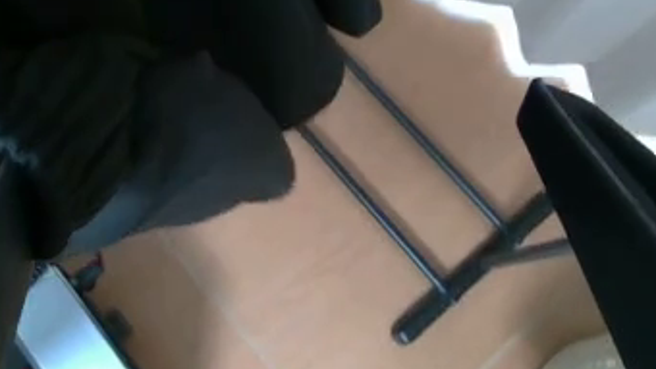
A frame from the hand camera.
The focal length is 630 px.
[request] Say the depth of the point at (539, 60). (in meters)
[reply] about 1.31 m
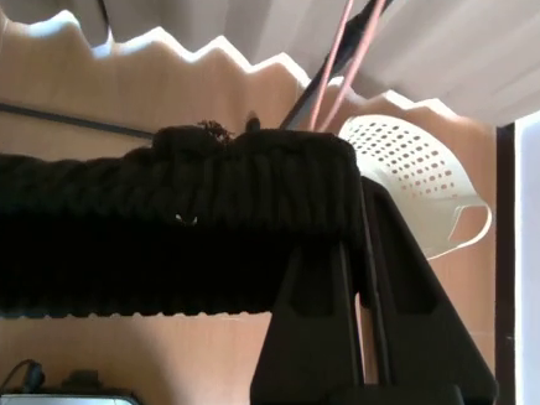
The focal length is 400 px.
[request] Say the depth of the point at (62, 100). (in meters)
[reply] about 1.19 m
